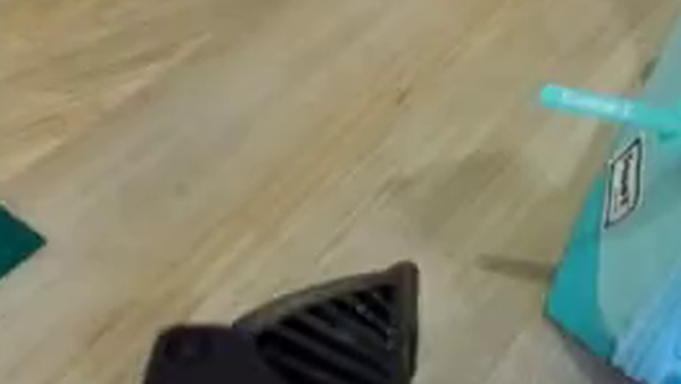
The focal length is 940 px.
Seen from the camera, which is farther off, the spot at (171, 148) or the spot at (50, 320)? Looks like the spot at (171, 148).
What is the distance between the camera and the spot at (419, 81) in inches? It's 15.7 inches away.
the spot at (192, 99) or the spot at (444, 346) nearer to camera The spot at (444, 346) is closer.
